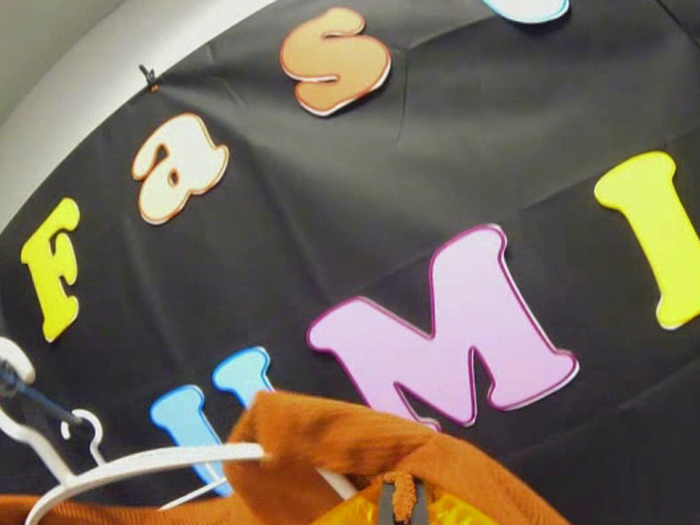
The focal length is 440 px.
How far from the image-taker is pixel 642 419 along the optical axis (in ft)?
1.650

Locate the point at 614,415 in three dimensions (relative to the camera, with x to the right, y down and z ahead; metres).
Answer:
(0.397, 0.263, 0.514)

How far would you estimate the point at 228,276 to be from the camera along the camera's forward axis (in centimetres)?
72.1

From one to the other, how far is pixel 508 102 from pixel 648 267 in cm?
38.2

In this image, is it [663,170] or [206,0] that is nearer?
[663,170]

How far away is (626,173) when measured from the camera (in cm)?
56.3

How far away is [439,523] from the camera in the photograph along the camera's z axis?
3.86 inches

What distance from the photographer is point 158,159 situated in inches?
32.12

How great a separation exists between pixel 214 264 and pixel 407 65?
0.533 meters

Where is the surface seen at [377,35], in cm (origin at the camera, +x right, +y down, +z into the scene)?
(3.9, -50.6, 72.1)

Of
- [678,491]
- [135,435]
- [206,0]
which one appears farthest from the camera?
[206,0]

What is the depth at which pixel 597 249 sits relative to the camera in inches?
22.15

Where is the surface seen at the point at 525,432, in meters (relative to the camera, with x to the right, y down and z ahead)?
(0.255, 0.285, 0.540)

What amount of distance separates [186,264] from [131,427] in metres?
0.408

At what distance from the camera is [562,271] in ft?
1.876

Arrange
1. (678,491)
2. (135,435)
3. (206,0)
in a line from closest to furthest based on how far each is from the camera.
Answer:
(678,491), (135,435), (206,0)

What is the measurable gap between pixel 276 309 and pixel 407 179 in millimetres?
318

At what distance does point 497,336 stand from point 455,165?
0.307m

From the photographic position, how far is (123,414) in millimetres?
748

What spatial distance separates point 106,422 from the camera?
76.1cm

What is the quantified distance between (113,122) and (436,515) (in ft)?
3.646

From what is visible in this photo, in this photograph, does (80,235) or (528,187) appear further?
(80,235)

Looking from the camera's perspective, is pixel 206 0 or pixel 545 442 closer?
pixel 545 442
